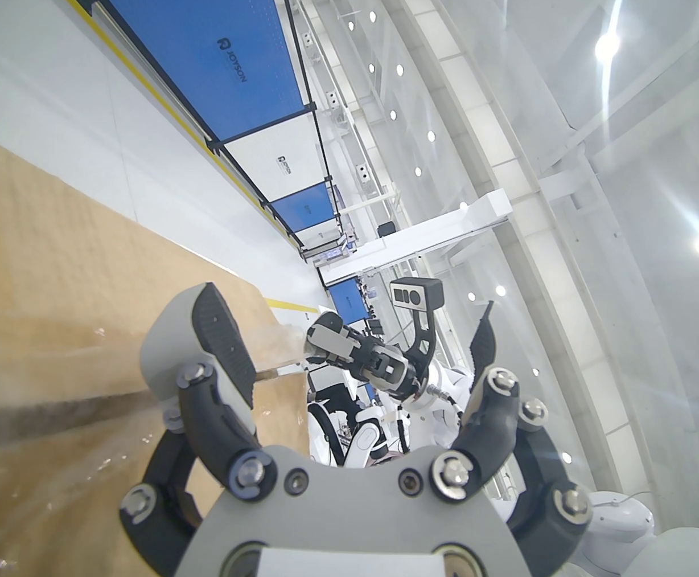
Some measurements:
[request] In this photo, does the spot at pixel 650,266 lie less than 2.3 meters from the point the shot was taken from? Return JSON.
[reply] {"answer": false}
[request] What is the depth value of the spot at pixel 72,148 (m)? Return JSON.
[reply] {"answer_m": 1.04}
[request] Tell me the distance from the camera to the spot at pixel 277,74. In m, please. Return JSON.
[reply] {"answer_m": 2.22}
